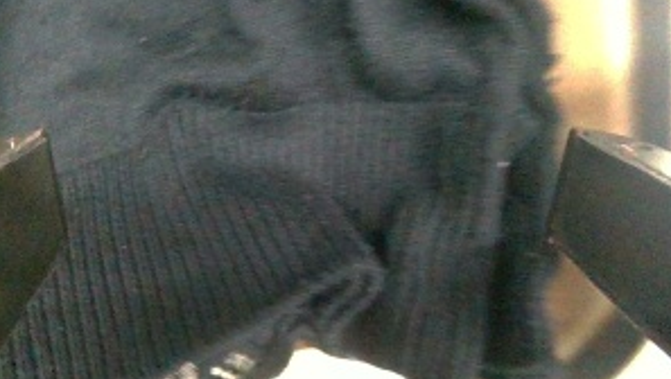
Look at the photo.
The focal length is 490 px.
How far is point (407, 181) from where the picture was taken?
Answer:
16.2 cm
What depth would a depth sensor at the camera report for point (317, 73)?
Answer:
15.6 cm
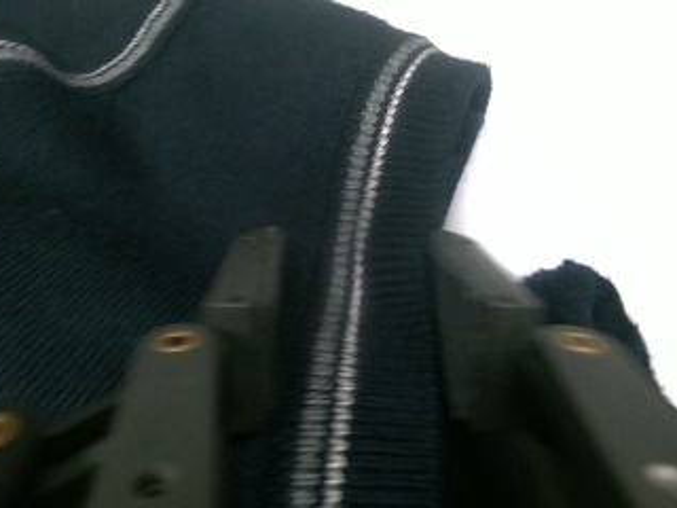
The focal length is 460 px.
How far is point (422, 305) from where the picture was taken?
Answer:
9.1 cm
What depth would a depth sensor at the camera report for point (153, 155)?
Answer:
12.9 cm
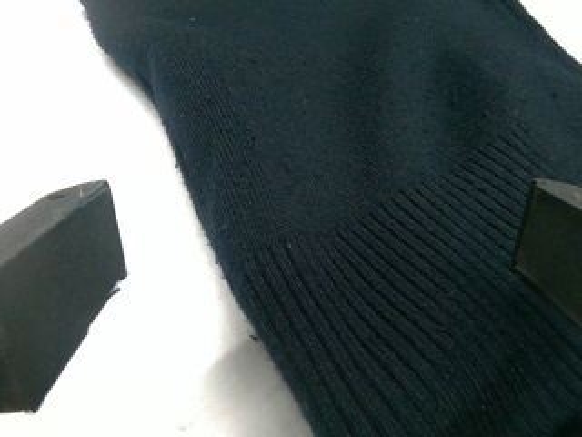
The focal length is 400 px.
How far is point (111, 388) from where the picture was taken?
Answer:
11.1 cm
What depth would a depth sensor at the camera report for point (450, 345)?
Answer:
8.5 cm
